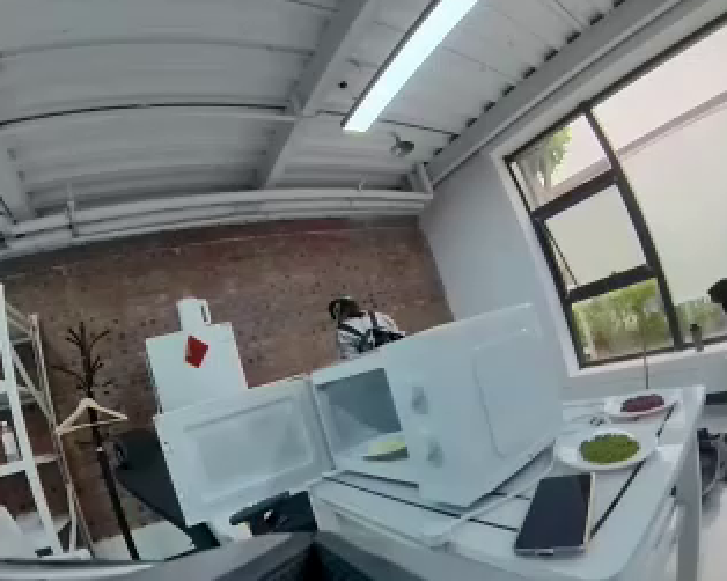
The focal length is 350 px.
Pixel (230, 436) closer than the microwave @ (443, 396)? No.
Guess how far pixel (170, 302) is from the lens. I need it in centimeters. About 234.0 centimeters.
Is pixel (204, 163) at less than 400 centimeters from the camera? Yes.
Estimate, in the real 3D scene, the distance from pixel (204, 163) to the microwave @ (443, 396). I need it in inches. About 106.9 inches.
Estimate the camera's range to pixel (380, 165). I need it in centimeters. About 343.1 centimeters.
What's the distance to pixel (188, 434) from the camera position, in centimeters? About 59.2 centimeters.
